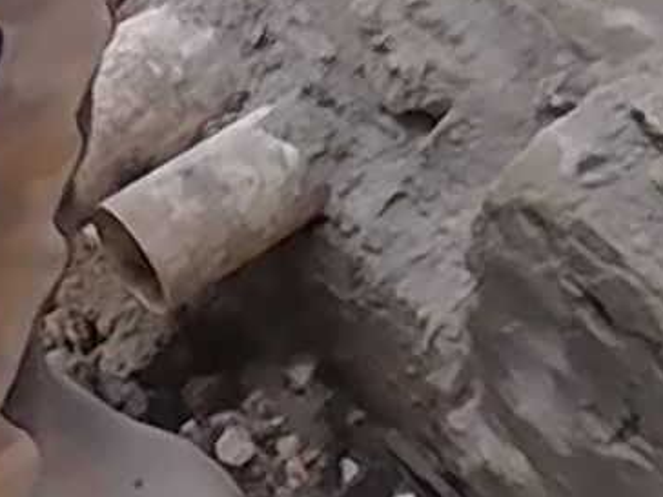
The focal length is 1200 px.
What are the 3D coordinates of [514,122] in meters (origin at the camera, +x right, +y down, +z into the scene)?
(0.115, -0.079, 0.774)

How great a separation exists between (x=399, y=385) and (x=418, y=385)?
27 mm

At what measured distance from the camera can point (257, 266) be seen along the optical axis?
3.280ft

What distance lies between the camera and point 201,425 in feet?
2.968

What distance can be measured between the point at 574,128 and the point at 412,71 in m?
0.137

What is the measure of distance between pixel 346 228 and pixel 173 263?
0.131 meters

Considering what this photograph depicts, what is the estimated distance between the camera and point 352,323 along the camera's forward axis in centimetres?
92.6

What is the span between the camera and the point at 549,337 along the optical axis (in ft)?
2.389

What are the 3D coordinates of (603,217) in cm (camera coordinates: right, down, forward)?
(14.2, -1.6, 64.7)

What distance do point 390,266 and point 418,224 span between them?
0.118 feet

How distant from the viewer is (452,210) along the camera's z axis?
81.7cm

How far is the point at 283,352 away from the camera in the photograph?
0.993 meters

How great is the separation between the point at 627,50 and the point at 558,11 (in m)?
0.051

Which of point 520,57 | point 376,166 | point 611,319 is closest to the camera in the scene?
point 611,319

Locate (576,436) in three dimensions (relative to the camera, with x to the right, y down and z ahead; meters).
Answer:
(0.151, 0.116, 0.755)

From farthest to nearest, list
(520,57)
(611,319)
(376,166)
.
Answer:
1. (376,166)
2. (520,57)
3. (611,319)

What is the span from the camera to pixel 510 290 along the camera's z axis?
739 millimetres

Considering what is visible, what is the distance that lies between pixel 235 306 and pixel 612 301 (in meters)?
0.424

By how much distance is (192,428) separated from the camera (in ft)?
2.966

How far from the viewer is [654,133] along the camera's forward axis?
643 mm

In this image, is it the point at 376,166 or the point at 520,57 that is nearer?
the point at 520,57

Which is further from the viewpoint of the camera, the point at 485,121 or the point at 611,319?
the point at 485,121
